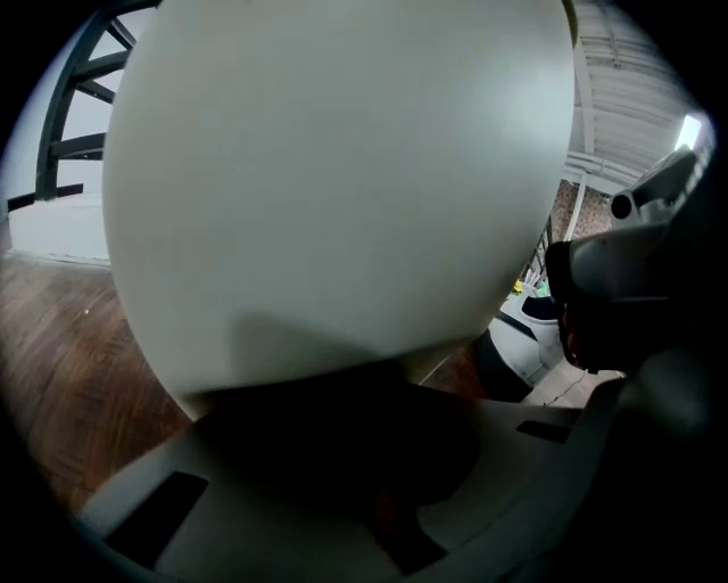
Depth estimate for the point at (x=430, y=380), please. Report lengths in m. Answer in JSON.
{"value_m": 0.218}
